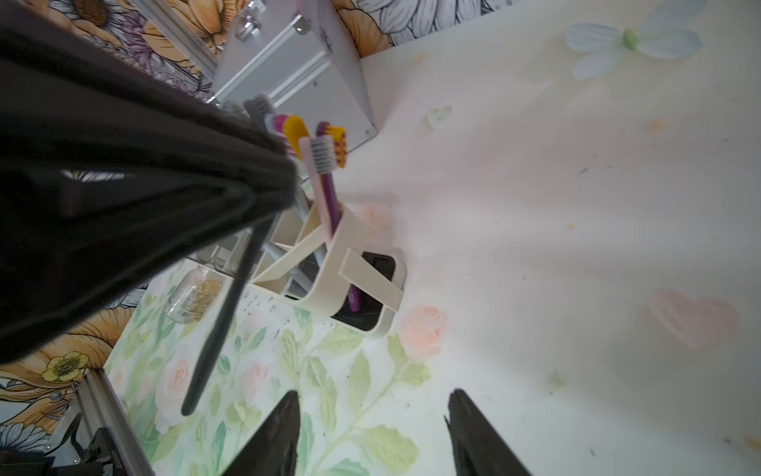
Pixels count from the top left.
Operator check: the toothbrush holder near (354,238) left or right of TCP? left
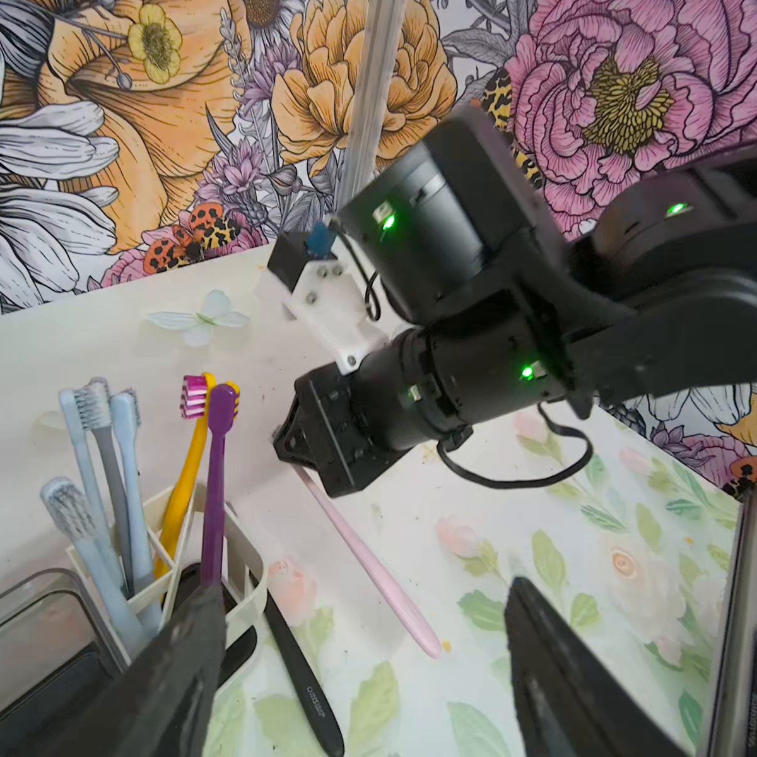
Operator check: the white toothbrush holder near (245,576) left or right of TCP? left
